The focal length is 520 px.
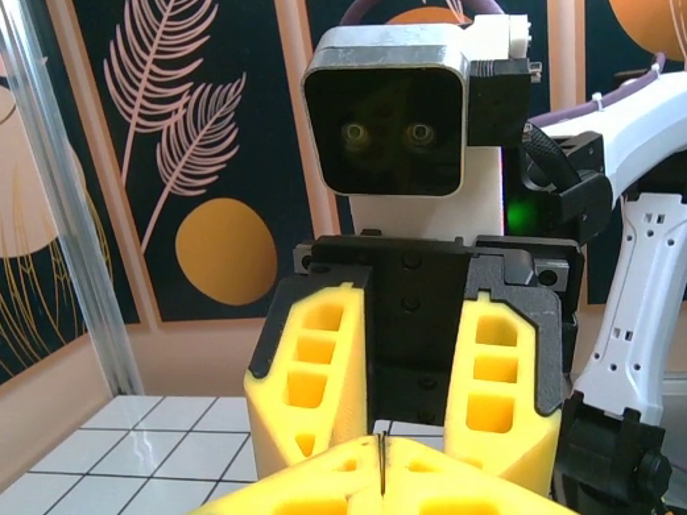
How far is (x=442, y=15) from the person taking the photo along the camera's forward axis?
25.54 inches

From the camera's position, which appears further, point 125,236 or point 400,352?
point 125,236

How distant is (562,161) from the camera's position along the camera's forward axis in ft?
0.870

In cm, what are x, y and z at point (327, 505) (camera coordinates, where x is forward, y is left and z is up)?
(7.1, 0.2, -3.4)

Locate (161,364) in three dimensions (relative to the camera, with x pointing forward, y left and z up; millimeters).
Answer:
(956, 329, -194)

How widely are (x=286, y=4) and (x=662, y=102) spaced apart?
51.6 cm

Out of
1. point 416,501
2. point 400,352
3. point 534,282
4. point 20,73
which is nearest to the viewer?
point 416,501

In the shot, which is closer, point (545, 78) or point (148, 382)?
point (545, 78)

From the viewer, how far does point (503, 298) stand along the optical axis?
0.459 feet

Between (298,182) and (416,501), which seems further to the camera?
(298,182)

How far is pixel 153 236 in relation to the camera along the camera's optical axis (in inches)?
34.71

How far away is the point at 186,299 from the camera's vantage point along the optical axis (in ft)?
2.962

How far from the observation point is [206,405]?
2.765 feet

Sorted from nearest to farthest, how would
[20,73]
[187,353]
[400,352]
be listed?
1. [400,352]
2. [20,73]
3. [187,353]

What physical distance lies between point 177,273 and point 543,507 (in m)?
0.881

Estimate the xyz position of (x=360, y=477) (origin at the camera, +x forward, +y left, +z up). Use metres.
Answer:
(0.074, -0.003, -0.032)

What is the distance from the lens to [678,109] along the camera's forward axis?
37.4cm

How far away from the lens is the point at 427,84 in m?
0.129

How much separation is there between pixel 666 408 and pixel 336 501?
0.738 m

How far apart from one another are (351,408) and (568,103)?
64.6 centimetres

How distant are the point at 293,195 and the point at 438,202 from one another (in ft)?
2.104

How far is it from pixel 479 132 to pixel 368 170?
1.31 inches

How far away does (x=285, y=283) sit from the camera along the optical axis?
0.156m
